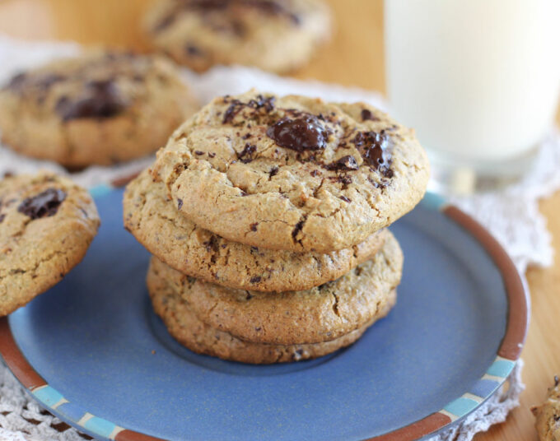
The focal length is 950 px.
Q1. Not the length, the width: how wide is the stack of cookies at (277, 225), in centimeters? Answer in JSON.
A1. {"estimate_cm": 8.7}

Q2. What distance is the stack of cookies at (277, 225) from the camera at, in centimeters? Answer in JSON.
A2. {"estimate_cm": 24.9}

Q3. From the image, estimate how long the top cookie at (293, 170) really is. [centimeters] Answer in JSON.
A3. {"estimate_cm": 7.6}

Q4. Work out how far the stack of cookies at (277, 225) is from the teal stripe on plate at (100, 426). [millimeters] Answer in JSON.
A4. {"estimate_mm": 70}

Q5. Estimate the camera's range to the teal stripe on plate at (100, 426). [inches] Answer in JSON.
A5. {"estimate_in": 9.8}

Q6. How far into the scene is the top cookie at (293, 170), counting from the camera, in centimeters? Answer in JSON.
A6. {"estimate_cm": 26.4}

